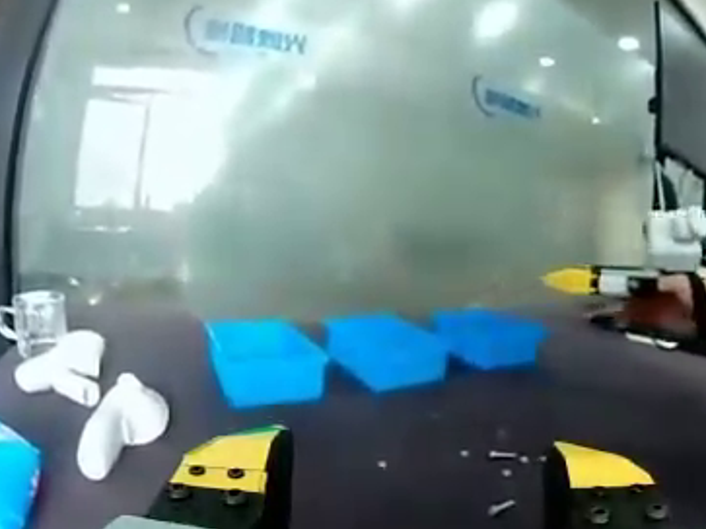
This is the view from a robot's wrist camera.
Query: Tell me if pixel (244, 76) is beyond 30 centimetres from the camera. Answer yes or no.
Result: yes
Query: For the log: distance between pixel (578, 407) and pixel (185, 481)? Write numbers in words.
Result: forty-seven centimetres
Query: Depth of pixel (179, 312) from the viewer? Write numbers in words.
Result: sixty-nine centimetres
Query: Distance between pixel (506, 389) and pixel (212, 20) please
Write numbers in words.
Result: seventy-seven centimetres
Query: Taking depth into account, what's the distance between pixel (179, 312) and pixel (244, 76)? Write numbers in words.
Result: forty-three centimetres
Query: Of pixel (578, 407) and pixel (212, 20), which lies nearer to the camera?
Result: pixel (578, 407)
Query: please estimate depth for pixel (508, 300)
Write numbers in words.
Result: one hundred centimetres
